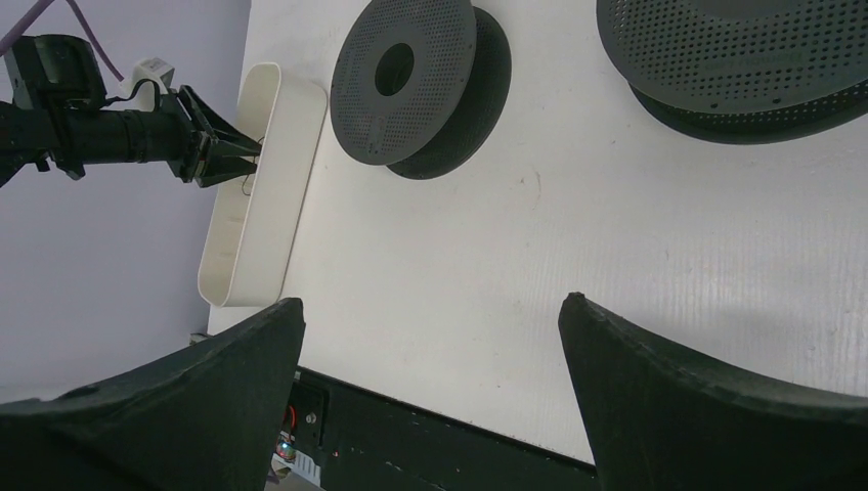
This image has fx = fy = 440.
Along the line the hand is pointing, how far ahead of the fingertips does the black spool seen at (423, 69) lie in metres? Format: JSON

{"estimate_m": 0.316}

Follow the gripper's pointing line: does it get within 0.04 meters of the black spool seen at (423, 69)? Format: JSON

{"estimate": false}

